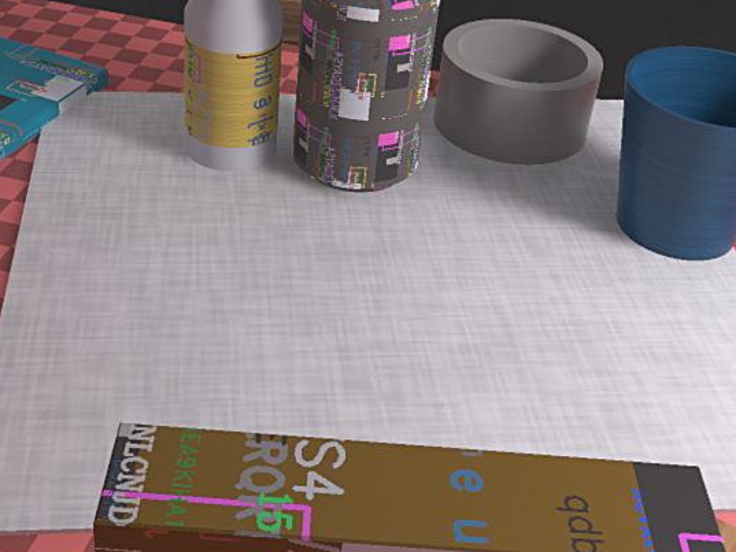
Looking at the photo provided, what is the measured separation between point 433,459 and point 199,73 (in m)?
0.312

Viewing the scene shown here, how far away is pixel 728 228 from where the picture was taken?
571 mm

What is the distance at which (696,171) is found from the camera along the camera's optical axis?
0.543 meters

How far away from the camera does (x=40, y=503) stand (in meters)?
0.418

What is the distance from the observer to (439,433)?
1.534 feet

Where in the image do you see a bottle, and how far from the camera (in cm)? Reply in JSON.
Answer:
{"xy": [232, 59], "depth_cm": 57.2}

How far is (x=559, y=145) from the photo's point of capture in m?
0.646

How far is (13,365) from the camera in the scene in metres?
0.476

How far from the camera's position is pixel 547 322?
0.533 meters

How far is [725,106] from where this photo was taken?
601mm

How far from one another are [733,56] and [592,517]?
34.5cm

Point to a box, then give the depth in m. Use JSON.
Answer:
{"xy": [396, 547], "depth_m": 0.312}

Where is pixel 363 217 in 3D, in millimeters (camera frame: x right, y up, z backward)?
(-2, 31, -590)

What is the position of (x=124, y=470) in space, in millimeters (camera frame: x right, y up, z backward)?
(-70, -56, -323)

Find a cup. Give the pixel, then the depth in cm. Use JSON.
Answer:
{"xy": [696, 163], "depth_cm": 54.0}
